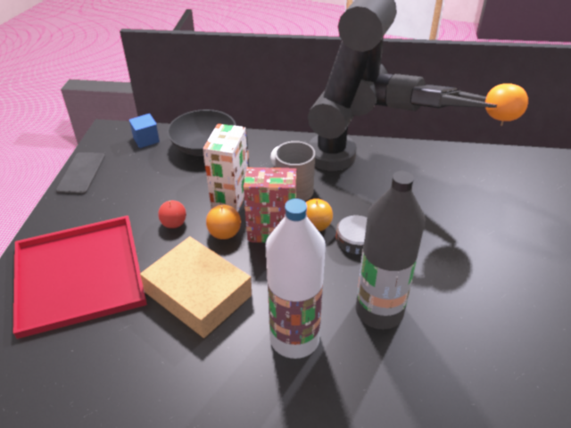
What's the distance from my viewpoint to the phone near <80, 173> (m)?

1.323

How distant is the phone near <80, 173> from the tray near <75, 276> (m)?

0.334

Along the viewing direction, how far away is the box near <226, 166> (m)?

1.144

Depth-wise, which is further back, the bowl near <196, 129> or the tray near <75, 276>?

bowl

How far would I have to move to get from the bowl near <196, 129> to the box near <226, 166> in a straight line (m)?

0.342

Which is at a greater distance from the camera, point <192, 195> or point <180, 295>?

point <192, 195>

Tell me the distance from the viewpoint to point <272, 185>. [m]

1.064

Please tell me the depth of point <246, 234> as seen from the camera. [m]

1.178

